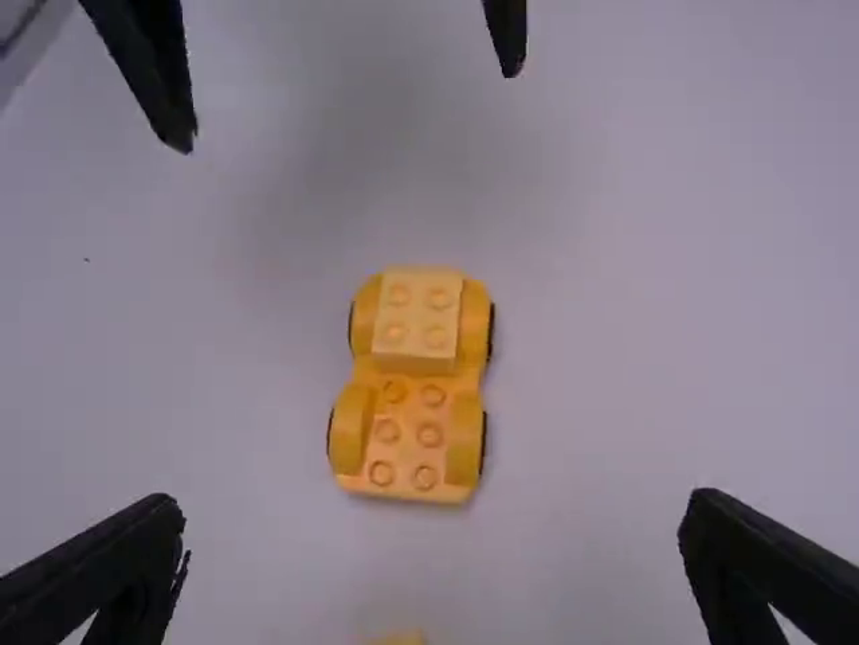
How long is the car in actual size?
I make the car about 9.0 centimetres.
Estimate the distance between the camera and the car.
Depth: 20.1 centimetres.
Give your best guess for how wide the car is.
5.3 centimetres or so.
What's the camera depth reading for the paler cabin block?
About 20.2 centimetres from the camera.
